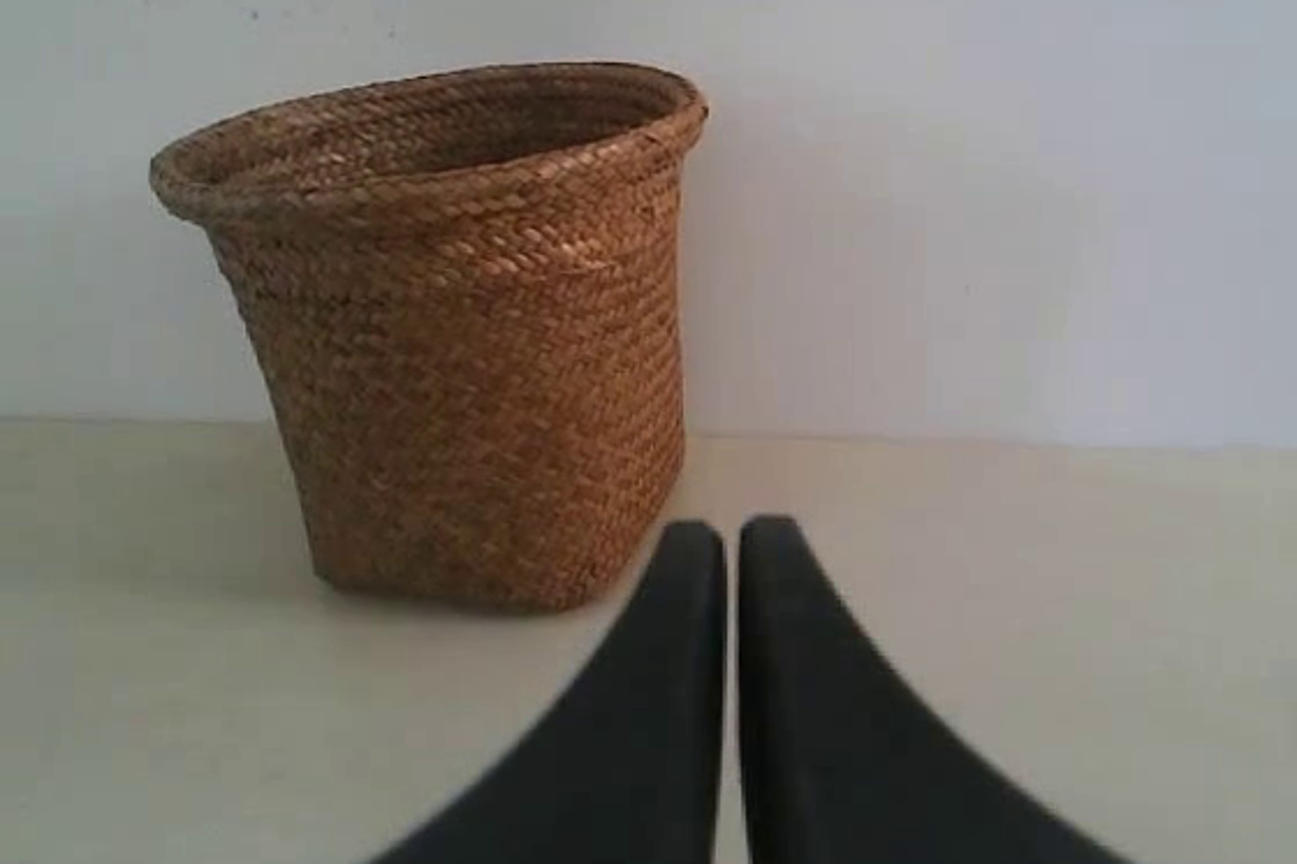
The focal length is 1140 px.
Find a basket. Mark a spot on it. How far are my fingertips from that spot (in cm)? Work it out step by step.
Where the fingertips would meet: pixel (732, 590), depth ≈ 12.0 cm
Basket: pixel (466, 339), depth ≈ 47.5 cm
Ahead = object depth - fingertip depth = 47.5 - 12.0 = 35.5 cm
Right of the fingertips ≈ -11.2 cm
Down from the fingertips ≈ -1.0 cm
Distance = sqrt(ahead^2 + right^2 + down^2) = sqrt(35.5^2 + (-11.2)^2 + (-1.0)^2) = 37.2 cm
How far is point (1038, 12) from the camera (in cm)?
58.6
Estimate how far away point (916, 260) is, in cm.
65.0
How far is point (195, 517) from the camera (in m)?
0.68
